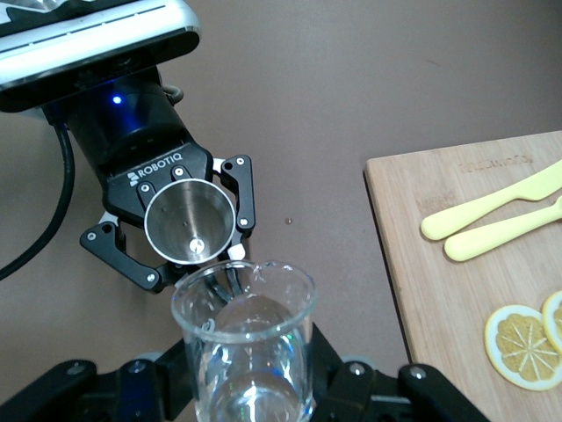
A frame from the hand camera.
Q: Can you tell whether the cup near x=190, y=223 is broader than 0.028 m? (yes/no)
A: yes
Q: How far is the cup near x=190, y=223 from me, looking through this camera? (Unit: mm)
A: It's 185 mm away.
